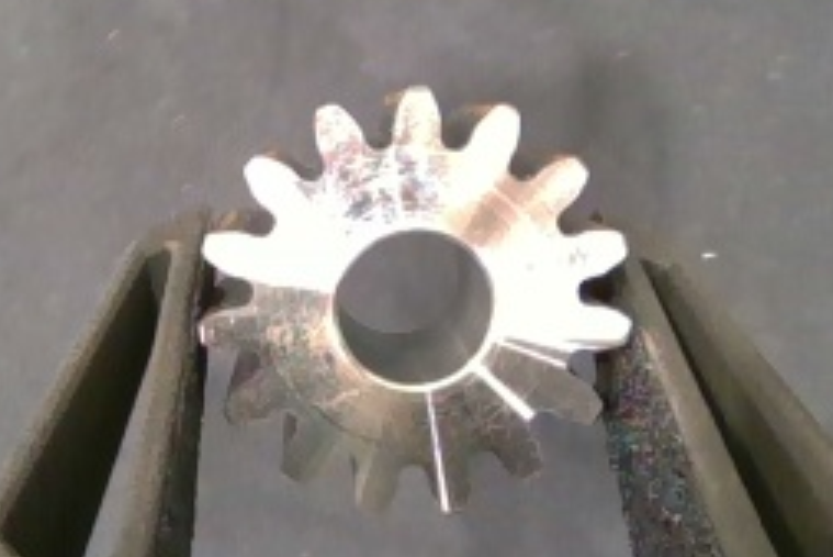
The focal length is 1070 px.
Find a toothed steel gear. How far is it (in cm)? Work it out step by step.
Pixel: (426, 397)
Opposite edges: (409, 464), (424, 89)
Apparent size = sqrt((424 - 409)^2 + (464 - 89)^2) = 375 px
Real size: about 3.7 cm
Depth = focal length * real size / apparent size = 1070 * 3.7 / 375 = 10.6 cm
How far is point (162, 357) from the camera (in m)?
0.10
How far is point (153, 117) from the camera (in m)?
0.20
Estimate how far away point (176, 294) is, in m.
0.10
